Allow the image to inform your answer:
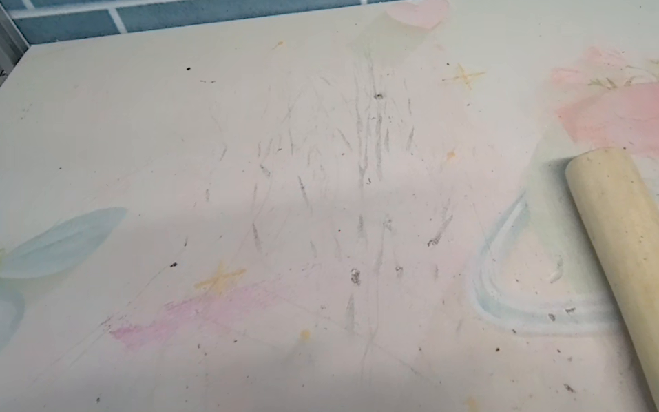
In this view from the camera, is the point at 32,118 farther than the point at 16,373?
Yes

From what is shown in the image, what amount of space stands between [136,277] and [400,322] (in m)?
0.130

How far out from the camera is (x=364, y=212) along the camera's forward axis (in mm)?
242

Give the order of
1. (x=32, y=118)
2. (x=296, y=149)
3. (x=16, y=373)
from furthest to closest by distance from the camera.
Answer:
(x=32, y=118)
(x=296, y=149)
(x=16, y=373)

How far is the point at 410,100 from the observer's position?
0.294 meters

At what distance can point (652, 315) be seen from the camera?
15.9cm

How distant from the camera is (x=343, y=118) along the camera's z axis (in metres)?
0.295

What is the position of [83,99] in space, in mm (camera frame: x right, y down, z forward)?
(-161, -69, 357)

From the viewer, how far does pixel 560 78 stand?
0.282 m

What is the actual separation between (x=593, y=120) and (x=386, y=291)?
0.162 metres

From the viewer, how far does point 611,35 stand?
302mm

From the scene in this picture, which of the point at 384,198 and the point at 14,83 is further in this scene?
the point at 14,83

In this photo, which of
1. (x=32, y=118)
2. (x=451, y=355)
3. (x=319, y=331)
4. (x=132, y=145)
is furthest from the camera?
(x=32, y=118)

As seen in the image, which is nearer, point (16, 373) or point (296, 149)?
point (16, 373)

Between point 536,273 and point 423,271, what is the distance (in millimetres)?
52

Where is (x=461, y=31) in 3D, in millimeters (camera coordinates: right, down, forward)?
(101, -124, 336)

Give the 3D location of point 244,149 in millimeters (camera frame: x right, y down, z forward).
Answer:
(-47, -31, 292)

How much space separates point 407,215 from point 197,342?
108 millimetres

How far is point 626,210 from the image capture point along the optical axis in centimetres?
18.6

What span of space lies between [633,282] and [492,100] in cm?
14.5

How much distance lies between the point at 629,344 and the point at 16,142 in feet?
1.202

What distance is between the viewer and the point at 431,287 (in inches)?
8.15

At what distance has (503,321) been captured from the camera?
7.46 inches
